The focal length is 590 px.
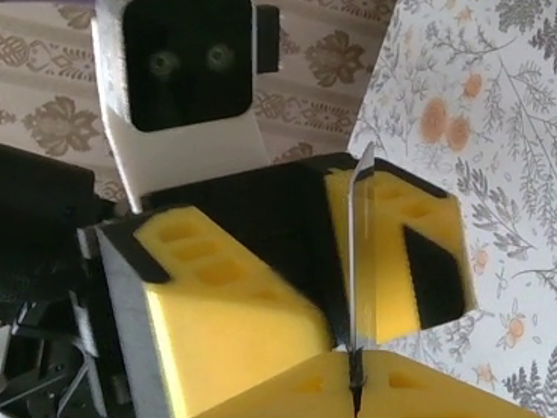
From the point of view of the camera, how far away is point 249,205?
0.637 ft

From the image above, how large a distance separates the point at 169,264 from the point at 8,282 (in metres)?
0.13

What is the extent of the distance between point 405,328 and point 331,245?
41 mm

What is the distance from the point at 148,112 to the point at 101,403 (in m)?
0.09

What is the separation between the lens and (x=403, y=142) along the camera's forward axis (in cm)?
53.6

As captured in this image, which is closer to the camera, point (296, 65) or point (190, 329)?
point (190, 329)

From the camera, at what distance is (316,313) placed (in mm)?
122

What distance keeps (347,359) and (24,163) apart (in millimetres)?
193

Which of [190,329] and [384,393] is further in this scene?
[190,329]

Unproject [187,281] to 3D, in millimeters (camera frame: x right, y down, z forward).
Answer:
(-18, 15, 127)

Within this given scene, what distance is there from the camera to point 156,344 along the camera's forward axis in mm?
129

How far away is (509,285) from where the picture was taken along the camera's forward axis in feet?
1.26

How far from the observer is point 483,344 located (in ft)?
1.32

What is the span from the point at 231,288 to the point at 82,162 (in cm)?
57.9

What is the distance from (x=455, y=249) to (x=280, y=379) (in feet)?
0.24

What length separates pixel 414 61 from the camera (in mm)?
535

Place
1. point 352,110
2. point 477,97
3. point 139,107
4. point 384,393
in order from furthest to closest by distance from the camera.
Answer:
point 352,110 > point 477,97 > point 139,107 > point 384,393

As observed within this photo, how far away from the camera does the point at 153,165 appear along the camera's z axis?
186mm

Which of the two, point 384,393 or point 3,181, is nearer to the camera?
point 384,393

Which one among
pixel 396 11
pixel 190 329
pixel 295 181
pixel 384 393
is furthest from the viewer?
pixel 396 11

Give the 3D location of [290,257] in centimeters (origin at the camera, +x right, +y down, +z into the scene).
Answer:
(0.5, 1.6, 20.4)

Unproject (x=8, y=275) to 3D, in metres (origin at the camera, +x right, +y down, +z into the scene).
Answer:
(-0.101, 0.024, 0.238)

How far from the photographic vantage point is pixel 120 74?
173mm
